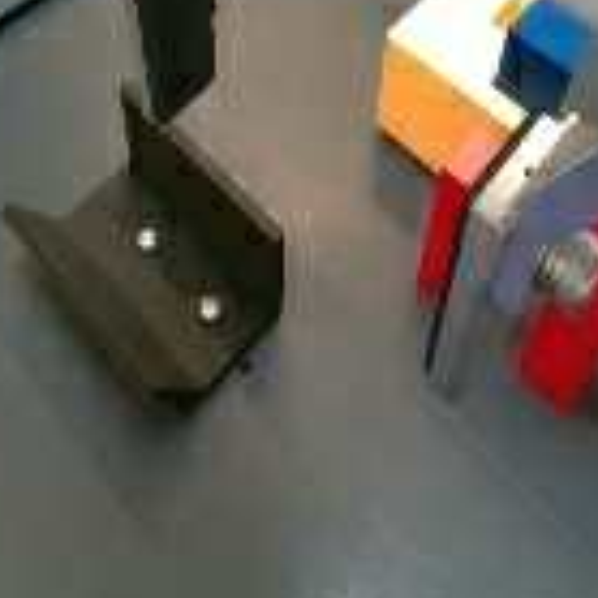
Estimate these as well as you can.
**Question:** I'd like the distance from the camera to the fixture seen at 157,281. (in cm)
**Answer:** 35.8

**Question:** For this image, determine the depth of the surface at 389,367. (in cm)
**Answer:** 34.7

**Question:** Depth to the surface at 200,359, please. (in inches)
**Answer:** 13.3

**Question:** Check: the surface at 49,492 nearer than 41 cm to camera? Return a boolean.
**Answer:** true

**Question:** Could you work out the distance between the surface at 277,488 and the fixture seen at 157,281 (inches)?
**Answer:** 4.3

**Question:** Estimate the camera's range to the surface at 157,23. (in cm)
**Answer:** 16.7

